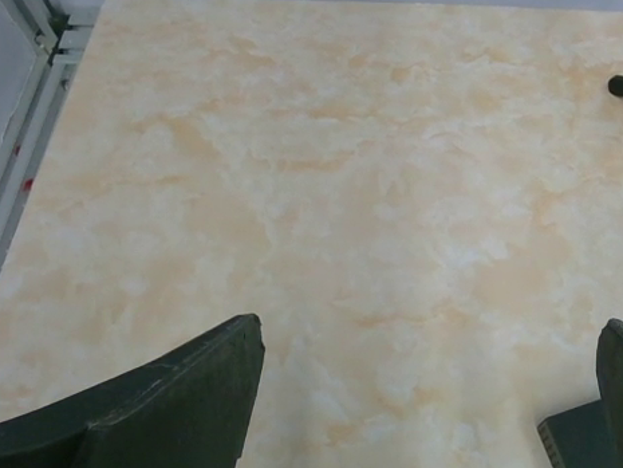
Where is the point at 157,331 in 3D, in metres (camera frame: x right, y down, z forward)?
(-0.094, 0.062, 0.385)

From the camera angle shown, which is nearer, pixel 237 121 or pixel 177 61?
pixel 237 121

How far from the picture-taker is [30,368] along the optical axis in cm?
38.4

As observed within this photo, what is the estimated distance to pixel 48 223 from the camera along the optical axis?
1.441ft

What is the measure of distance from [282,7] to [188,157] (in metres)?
0.177

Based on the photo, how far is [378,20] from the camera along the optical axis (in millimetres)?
515

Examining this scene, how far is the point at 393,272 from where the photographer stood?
387mm

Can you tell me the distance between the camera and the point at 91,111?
491 mm

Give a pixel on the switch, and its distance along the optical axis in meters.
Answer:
(576, 453), 0.287 meters

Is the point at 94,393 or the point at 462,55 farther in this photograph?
the point at 462,55

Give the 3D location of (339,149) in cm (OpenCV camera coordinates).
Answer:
(2.3, -6.4, 44.6)

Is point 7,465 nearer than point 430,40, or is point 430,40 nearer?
point 7,465

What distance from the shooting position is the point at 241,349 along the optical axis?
140 millimetres

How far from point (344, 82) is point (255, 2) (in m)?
0.127

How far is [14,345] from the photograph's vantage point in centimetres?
39.4

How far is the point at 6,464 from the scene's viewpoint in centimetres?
6.9

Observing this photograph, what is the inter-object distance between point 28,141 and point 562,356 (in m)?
0.440

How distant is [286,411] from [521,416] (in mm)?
141
